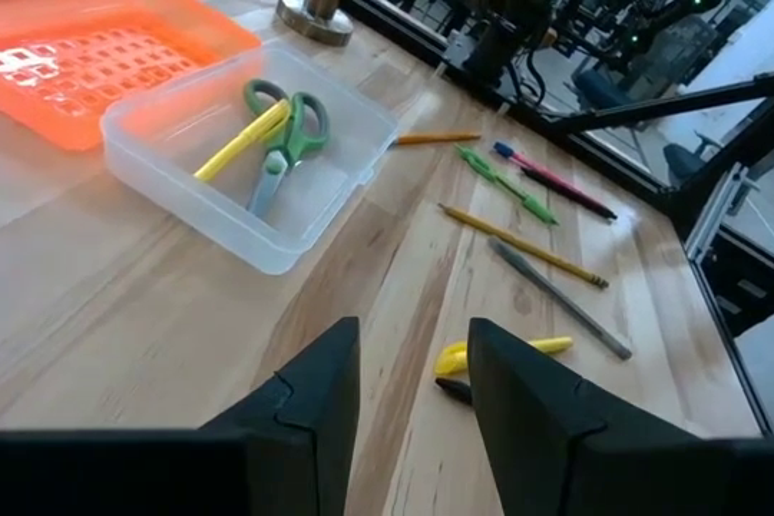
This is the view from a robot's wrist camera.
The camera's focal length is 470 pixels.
The yellow marker located at <268, 122> should sit in the middle of the final image. Trimming is not allowed, only adding canvas: which side, right or left?

Left

I want a half-size crop that excludes the yellow marker located at <268, 122>. Which half do I discard, left or right?

Left

